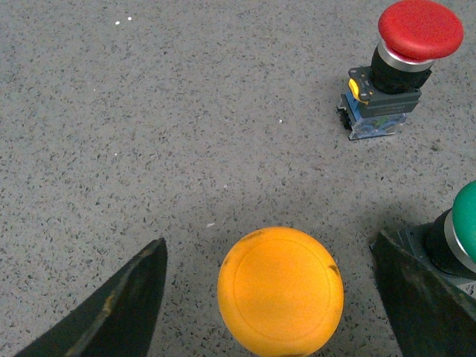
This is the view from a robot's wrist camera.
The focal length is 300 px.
Q1. If you covered the right half of this photo with your hand, would most of the green button near [465, 201] still be visible?
A1. no

Q2. To bring the red button near [422, 30] within the gripper's grasp, should the gripper travel toward the camera image's left side?
A2. no

Q3. Suppose a hand presses on the camera-view right side of the green button near [465, 201] and shoves it sideways; will the green button near [465, 201] go away from the gripper or toward the gripper?
A3. toward the gripper

Q4. Sweeping across the image from its left edge, which of the red button near [422, 30] or the yellow button near [281, 290] would the gripper draw level with first?
A4. the yellow button

